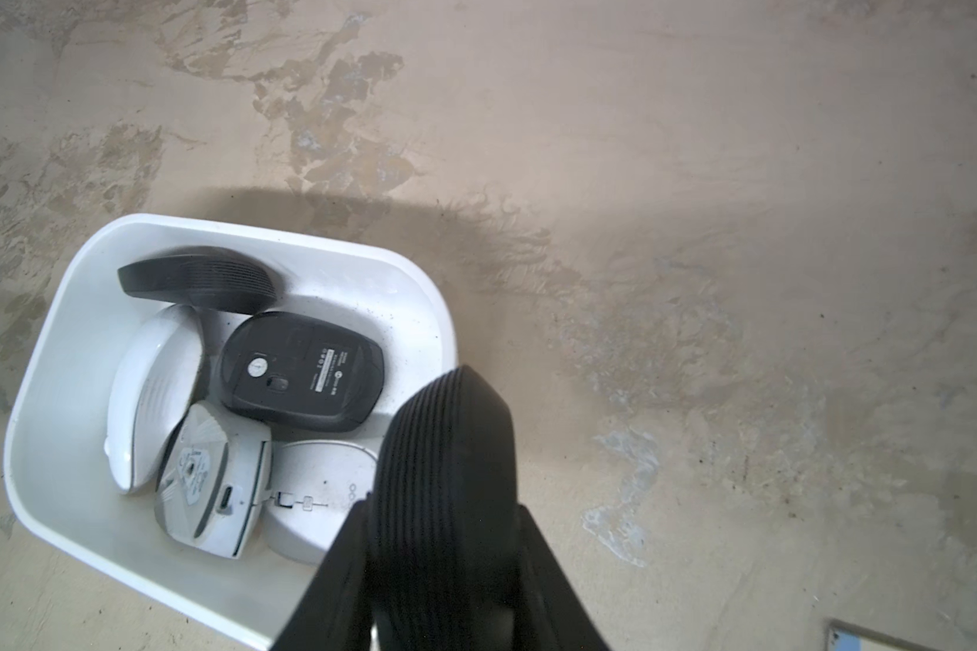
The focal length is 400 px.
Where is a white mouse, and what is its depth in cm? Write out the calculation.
Pixel: (159, 369)
Endpoints: (112, 385), (186, 409)
Size in the image = √((186 − 112)² + (409 − 385)²) = 78 px
Physical size ≈ 4.6 cm
Depth = focal length × physical size ÷ size in the image = 400 × 4.6 ÷ 78 = 23.6 cm
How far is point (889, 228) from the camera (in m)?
0.20
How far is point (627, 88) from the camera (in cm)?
24.7
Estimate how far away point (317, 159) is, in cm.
29.5
